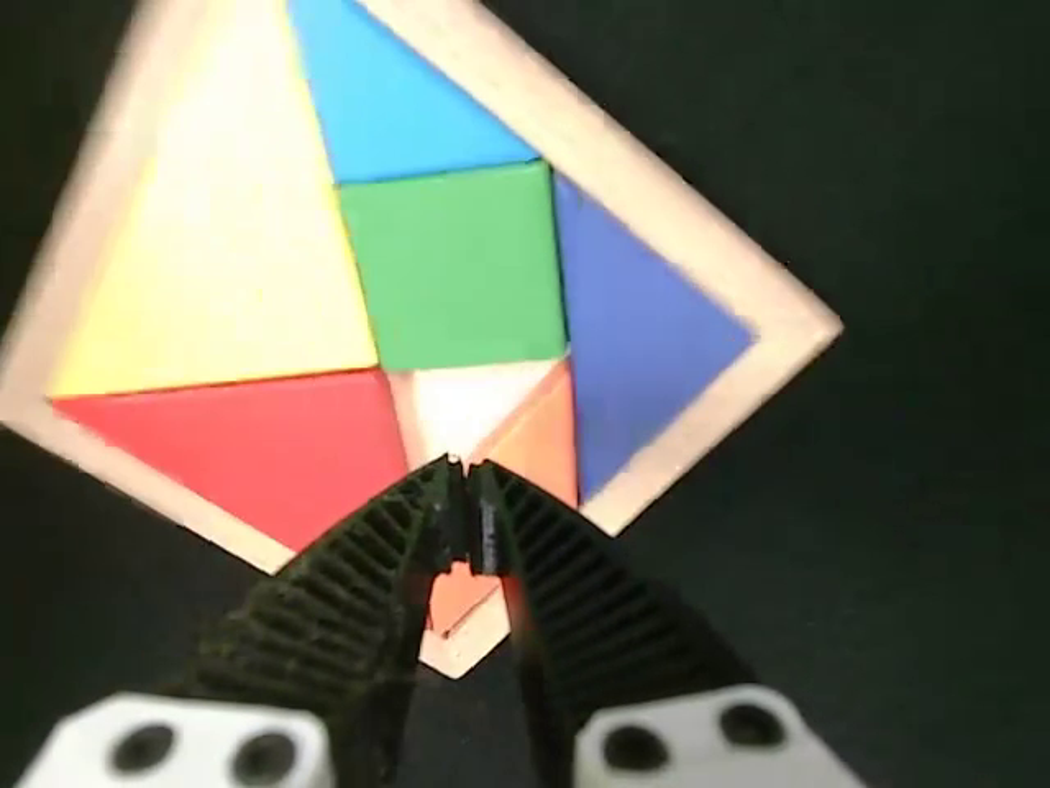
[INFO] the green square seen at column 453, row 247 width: 4 cm
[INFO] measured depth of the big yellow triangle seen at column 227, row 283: 15 cm
